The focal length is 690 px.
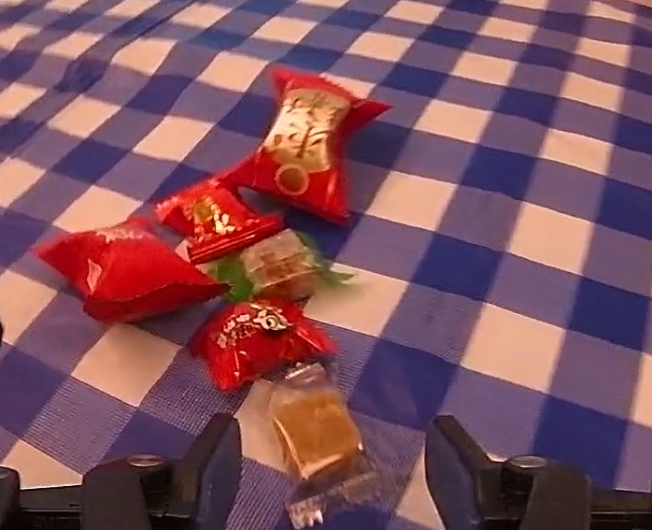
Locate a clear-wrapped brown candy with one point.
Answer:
(319,431)

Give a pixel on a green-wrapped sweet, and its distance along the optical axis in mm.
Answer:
[277,267], 227 mm

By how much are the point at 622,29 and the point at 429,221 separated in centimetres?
21.4

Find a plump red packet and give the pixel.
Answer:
(137, 272)

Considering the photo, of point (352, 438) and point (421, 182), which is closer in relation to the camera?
point (352, 438)

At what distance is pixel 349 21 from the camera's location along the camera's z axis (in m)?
0.38

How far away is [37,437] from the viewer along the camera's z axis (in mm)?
197

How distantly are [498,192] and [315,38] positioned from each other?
15.2cm

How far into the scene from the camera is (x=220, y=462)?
110mm

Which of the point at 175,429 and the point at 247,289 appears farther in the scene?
the point at 247,289

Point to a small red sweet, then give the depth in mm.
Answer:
(259,342), 204 mm

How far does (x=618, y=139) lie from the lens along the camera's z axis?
0.951ft

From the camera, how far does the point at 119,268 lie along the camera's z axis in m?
0.21

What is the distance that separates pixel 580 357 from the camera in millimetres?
211

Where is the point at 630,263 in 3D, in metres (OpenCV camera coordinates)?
(0.111, -0.001, 0.239)

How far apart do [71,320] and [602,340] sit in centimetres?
17.9

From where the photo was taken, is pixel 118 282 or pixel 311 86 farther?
pixel 311 86

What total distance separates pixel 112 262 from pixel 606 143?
0.694 feet

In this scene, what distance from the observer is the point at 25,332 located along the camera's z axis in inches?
8.94

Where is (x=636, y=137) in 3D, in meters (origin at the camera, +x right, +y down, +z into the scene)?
(0.140, -0.057, 0.291)

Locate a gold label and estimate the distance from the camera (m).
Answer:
[305, 155], 0.255 m

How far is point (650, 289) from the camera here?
23.0 cm
